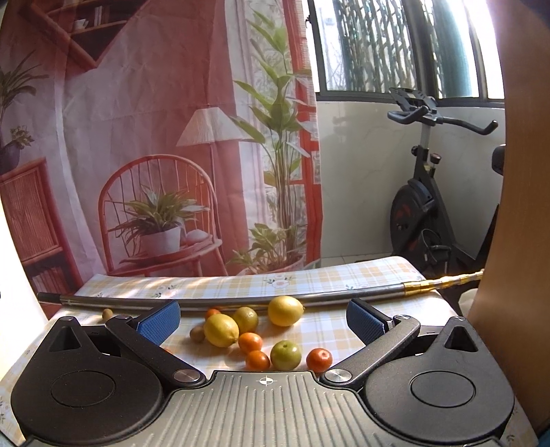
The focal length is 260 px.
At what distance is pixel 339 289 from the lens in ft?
1.750

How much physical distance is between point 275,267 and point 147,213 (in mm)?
583

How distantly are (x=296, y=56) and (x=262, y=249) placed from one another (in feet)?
2.734

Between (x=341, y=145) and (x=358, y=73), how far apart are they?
53.6 centimetres

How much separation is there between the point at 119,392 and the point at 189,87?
2.852 ft

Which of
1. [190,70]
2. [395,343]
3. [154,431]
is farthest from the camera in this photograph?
[190,70]

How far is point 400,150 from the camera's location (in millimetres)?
1337

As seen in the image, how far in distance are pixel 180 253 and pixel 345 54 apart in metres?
1.517

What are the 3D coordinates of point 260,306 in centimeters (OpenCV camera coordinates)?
(-0.7, 12.7, 48.4)

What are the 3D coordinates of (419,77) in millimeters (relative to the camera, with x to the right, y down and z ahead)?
(1040, -1085, 1217)

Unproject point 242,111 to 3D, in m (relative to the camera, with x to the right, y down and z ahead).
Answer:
(-0.077, -0.455, 0.827)

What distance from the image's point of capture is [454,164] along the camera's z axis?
1.026 meters

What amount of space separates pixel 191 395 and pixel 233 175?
89.2cm

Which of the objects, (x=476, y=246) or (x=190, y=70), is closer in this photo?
(x=190, y=70)

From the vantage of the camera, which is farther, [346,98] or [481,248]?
[346,98]

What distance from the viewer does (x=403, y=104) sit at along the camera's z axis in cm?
93.6

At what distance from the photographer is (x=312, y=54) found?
4.202ft

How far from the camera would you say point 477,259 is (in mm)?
661

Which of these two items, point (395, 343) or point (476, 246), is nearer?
point (395, 343)

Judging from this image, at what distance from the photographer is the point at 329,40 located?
4.021 feet

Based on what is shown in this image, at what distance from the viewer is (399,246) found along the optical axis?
1280mm

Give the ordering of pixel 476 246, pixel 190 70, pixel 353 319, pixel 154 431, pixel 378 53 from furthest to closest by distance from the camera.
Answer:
pixel 378 53 → pixel 476 246 → pixel 190 70 → pixel 353 319 → pixel 154 431

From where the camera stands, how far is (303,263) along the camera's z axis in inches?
46.87
